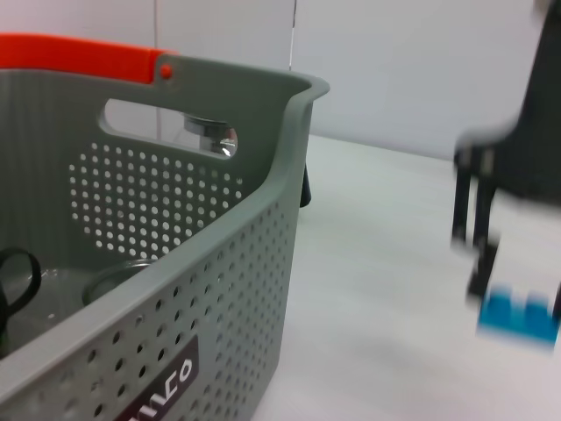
Query: Please determine how far apart the spot at (493, 219) and the spot at (387, 328) are. (in cm)
Result: About 28.6 cm apart.
Query: Please determine how far apart the spot at (159, 234) and the spot at (233, 235) are. (in cm)
Result: About 21.3 cm apart.
Query: Please determine how far apart the spot at (415, 158) and the spot at (125, 257) are. (in cm)
Result: About 54.9 cm apart.
Query: How far is the spot at (233, 235) from where the picture was taken (cm)?
Result: Roughly 20.6 cm.
